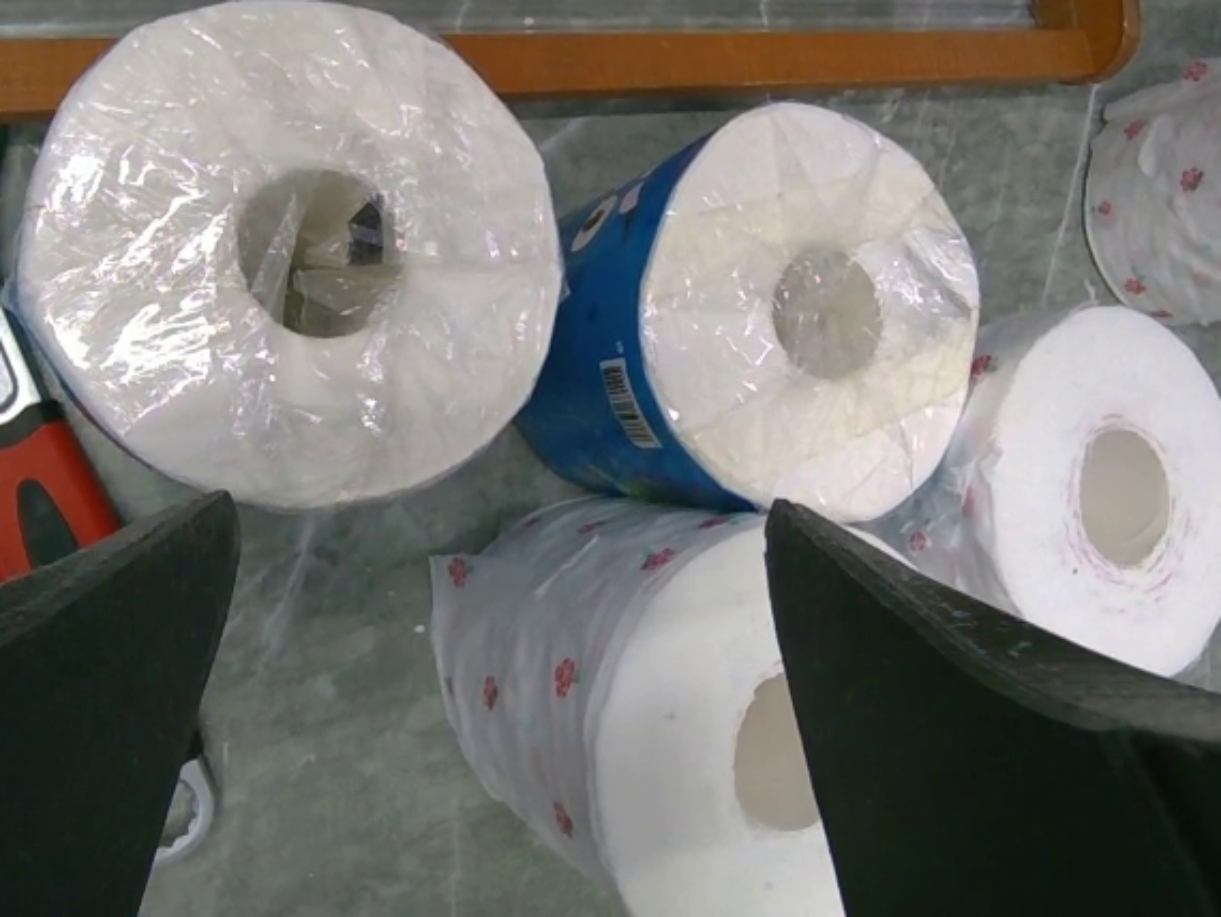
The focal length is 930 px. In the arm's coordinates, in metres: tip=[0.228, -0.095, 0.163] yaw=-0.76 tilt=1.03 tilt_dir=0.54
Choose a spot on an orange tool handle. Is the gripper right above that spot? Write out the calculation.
Orange tool handle: pixel (41, 510)
Spot straight below the gripper: (412, 509)
Gap right in the image ≈ -0.076 m
Gap up in the image ≈ -0.003 m
Image right, in the arm's axes = (cos(yaw), sin(yaw)) = (cos(-0.76), sin(-0.76)) = (0.725, -0.689)
Image up, in the arm's axes = (-sin(yaw), cos(yaw)) = (0.689, 0.725)
Move = gap right · image right + gap up · image up = -0.076 · (0.725, -0.689) + (-0.003) · (0.689, 0.725) = (-0.057, 0.050) m
Goal = tip + move = (0.228, -0.095) + (-0.057, 0.050) = (0.171, -0.045) m
Distance to move = √((-0.057)² + 0.050²) = 0.076 m
Lined up (within 0.02 m)? 0.076 ≥ 0.02, so no
